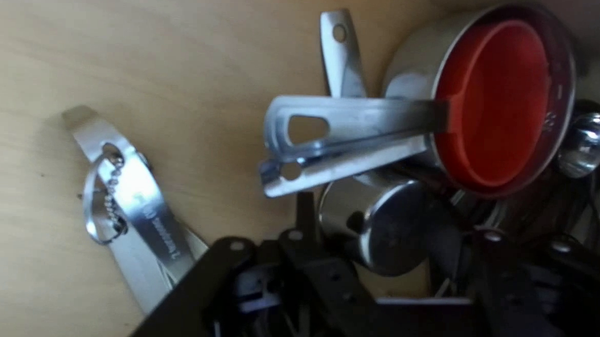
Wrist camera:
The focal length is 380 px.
[request] Looking at this photo, is the point at column 529, row 238 farther from the camera than the point at column 502, row 145? Yes or no?
[reply] Yes.
[request] What's the extra depth of the point at column 378, row 127 beyond the point at column 390, row 330? (Unit: cm) A rough figure will do. Digits only.
[reply] 6
[request] What is the depth value of the point at column 166, row 164? (Unit: cm) A rough figure will do. Digits only.
[reply] 15
[request] How much distance separates the camera from the point at column 485, row 19? (Unit: cm) A rough figure will do. Digits only.
[reply] 15
